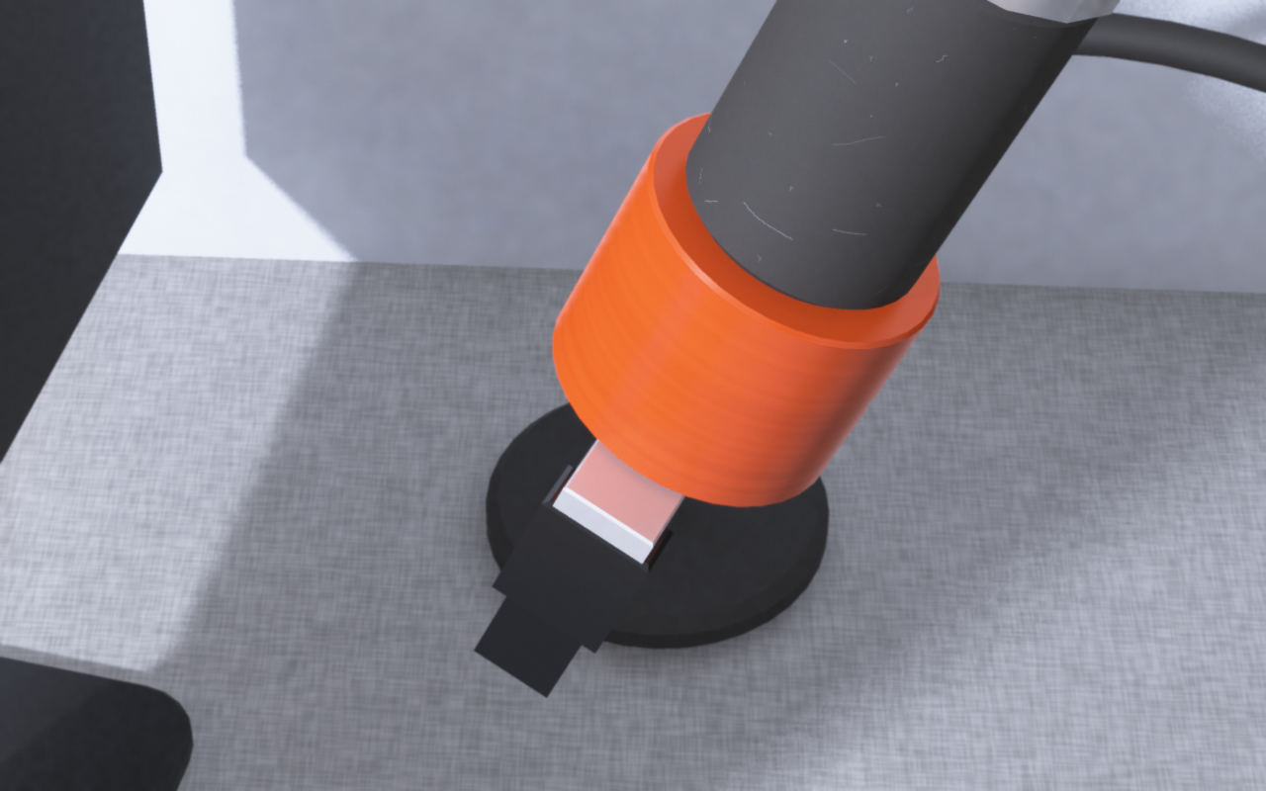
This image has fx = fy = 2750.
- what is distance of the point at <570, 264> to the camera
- Roughly 1201 mm from the viewpoint.
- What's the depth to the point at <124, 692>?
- I'd say 1010 mm.
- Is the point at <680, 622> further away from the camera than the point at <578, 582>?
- Yep
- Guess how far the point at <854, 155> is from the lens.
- That's 469 mm.
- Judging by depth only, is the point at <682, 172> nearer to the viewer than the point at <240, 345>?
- Yep
